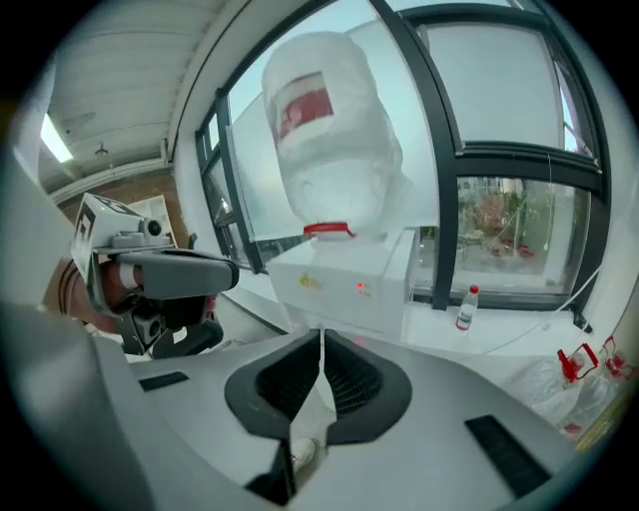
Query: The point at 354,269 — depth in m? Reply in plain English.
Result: Around 0.211 m.
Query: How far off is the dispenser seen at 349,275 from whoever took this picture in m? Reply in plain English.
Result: The depth is 0.214 m.
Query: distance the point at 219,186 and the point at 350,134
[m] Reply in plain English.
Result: Close to 2.129 m.
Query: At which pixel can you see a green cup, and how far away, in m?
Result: I can't see the green cup here.
